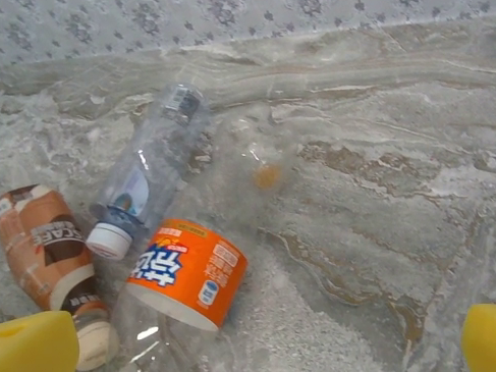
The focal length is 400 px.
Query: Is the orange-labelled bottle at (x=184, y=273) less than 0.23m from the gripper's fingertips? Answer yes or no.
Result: yes
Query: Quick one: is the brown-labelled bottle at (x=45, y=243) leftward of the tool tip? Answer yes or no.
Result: yes
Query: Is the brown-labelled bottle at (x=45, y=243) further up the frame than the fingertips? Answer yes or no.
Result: Yes.
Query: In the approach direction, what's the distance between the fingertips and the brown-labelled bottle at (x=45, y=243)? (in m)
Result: 0.184m ahead.
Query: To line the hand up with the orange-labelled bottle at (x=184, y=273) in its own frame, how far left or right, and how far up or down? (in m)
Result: The gripper should go 0.050m to the left and 0.086m down.
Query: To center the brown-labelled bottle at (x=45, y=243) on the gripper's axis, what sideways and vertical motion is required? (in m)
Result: To line the gripper up with the brown-labelled bottle at (x=45, y=243) in its own frame, it should move 0.169m to the left and 0.103m down.
